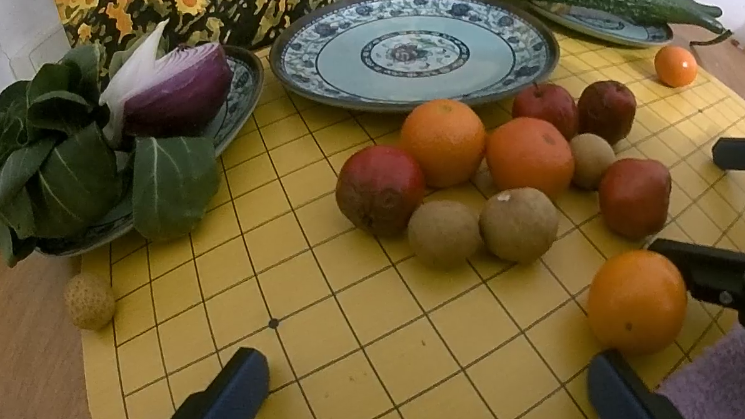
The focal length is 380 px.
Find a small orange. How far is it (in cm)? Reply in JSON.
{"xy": [441, 133], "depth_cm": 13.7}
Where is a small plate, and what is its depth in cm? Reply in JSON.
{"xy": [385, 51], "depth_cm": 22.0}
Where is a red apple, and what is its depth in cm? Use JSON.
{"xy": [549, 102], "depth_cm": 15.1}
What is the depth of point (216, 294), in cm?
12.8
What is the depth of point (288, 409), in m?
0.105
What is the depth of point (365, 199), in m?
0.126
